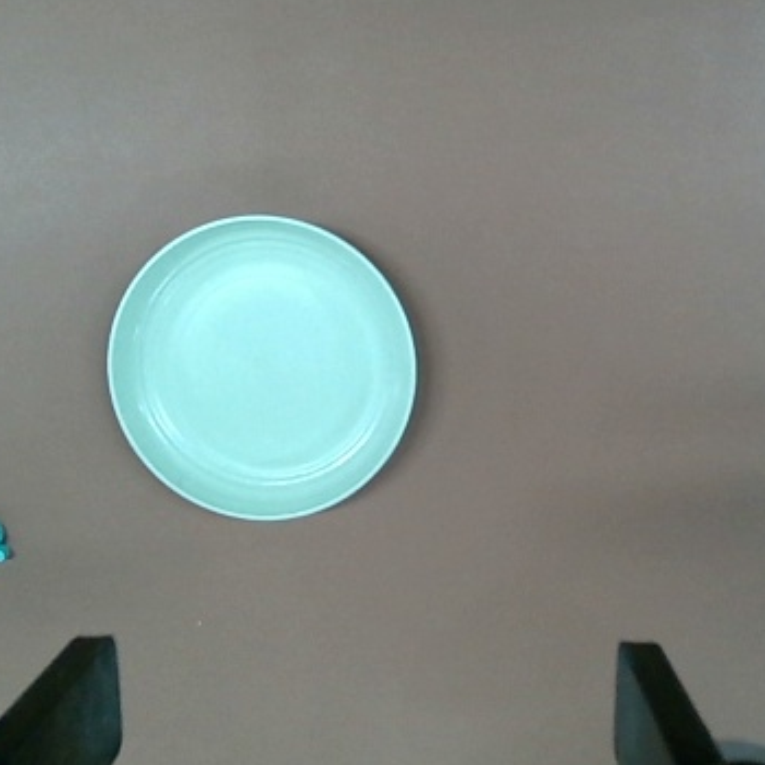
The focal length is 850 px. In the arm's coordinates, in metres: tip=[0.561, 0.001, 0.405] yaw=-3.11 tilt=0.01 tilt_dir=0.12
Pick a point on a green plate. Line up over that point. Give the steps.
Green plate: at (263, 370)
Going straight down, the gripper lands at: (418, 371)
Gap right in the image ≈ -0.103 m
Gap up in the image ≈ 0.002 m
Image right, in the arm's axes = (cos(yaw), sin(yaw)) = (cos(-3.11), sin(-3.11)) = (-1.000, -0.032)
Image up, in the arm's axes = (-sin(yaw), cos(yaw)) = (0.032, -1.000)
Move = gap right × image right + gap up × image up = -0.103 × (-1.000, -0.032) + 0.002 × (0.032, -1.000) = (0.103, 0.001) m
Goal = tip + move = (0.561, 0.001) + (0.103, 0.001) = (0.664, 0.002) m
Length of the move = √(0.103² + 0.001²) = 0.103 m
Lined up already (within 0.02 m)? 0.103 ≥ 0.02, so no
